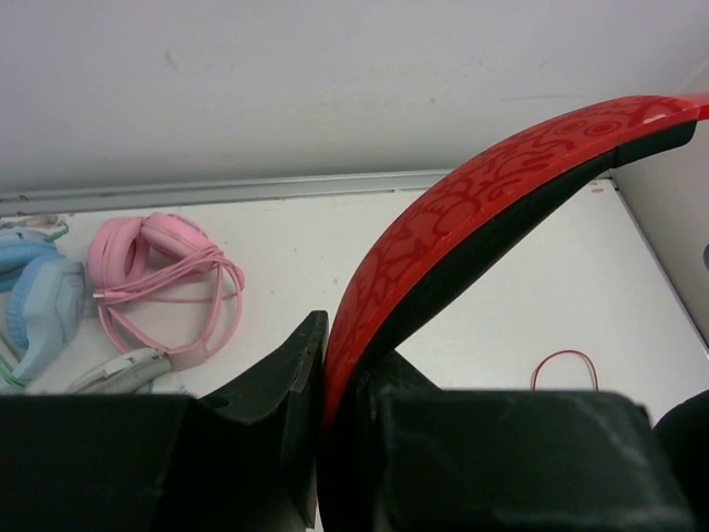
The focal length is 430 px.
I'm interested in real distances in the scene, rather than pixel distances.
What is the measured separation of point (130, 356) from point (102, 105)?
1.145ft

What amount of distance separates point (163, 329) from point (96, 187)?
11.29 inches

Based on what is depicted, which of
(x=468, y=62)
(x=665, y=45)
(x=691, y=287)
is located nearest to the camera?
(x=468, y=62)

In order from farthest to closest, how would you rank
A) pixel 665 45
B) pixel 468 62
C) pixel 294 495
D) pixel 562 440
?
pixel 665 45 → pixel 468 62 → pixel 294 495 → pixel 562 440

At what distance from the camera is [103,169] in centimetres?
67.7

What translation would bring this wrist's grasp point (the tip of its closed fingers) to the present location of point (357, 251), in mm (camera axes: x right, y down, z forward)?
(5, -50, 556)

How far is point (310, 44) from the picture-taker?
572mm

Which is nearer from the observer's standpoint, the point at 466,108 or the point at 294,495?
the point at 294,495

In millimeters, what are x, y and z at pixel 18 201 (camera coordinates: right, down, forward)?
(-521, -108, 657)

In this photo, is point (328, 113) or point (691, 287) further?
point (691, 287)

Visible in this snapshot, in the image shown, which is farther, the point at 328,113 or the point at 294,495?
the point at 328,113

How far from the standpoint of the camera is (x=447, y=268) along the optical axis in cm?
8.4

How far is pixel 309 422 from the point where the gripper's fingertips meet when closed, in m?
0.062

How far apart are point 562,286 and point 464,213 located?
0.752 m

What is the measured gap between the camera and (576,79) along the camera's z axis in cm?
72.8

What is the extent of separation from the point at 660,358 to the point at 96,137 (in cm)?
96.3

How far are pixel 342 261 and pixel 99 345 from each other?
1.179 feet

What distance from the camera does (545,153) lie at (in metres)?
0.085

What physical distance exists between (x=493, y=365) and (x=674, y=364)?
1.103 ft

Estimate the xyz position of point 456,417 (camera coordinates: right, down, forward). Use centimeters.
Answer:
(0.8, 1.1, 3.4)

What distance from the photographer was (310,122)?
0.689 meters

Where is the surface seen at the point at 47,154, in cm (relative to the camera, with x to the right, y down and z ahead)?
(-45.8, -17.3, 63.1)

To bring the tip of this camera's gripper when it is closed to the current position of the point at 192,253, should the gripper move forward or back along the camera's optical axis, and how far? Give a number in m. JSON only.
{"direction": "forward", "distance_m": 0.407}

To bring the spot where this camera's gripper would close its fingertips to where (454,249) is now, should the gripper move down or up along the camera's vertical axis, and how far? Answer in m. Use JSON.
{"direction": "up", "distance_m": 0.021}

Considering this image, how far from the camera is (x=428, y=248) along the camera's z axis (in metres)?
0.082

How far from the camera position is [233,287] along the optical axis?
2.056ft

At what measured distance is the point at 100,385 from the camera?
17.88 inches
